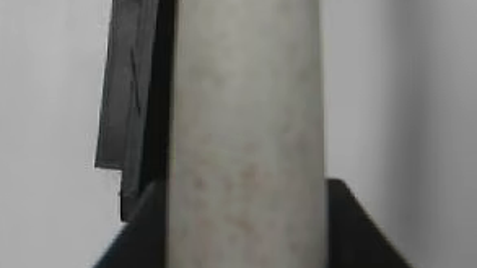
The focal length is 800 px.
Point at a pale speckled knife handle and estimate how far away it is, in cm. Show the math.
Location: (248, 179)
Edges: (173, 105), (321, 105)
Size in pixels = 321 - 173 = 148 px
Actual size ≈ 1.8 cm
Distance from the camera = focal length * actual size / size in pixels = 800 * 1.8 / 148 = 9.7 cm
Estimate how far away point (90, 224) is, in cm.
34.4
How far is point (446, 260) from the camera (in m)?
0.347
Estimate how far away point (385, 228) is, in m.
0.346
